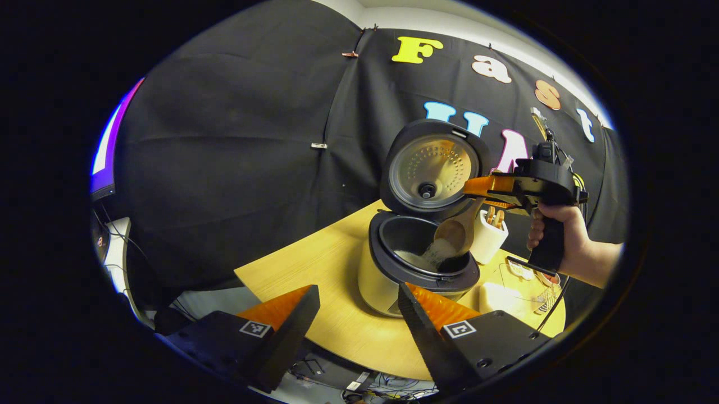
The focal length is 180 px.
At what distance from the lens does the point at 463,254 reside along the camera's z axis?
32.2 cm

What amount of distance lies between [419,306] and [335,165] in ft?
3.216

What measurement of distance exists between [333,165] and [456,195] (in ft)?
2.476

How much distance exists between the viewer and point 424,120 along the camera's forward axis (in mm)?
294

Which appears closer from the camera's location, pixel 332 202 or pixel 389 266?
pixel 389 266

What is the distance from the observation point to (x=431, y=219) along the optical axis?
443 millimetres

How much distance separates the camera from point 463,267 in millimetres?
290

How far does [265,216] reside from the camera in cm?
81.1

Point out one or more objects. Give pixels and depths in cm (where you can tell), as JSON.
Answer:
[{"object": "open rice cooker", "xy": [387, 274], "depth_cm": 25.1}, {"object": "white chopstick holder", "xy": [487, 238], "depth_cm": 50.9}, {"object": "wooden spoon", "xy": [455, 233]}, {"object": "pale wooden table", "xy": [337, 264], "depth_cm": 44.1}]

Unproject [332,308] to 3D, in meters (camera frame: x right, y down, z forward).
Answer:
(-0.054, 0.237, 0.304)

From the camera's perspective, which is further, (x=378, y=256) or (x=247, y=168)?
(x=247, y=168)

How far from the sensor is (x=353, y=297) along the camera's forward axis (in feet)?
1.132

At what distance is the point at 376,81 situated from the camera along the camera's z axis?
78.7 cm

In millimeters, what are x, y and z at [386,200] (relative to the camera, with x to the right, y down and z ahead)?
(66, -15, 425)

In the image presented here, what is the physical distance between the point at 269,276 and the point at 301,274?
0.077 m

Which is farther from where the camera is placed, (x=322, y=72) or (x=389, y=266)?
(x=322, y=72)

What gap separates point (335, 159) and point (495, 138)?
891 millimetres

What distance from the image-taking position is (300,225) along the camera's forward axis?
106.9 cm
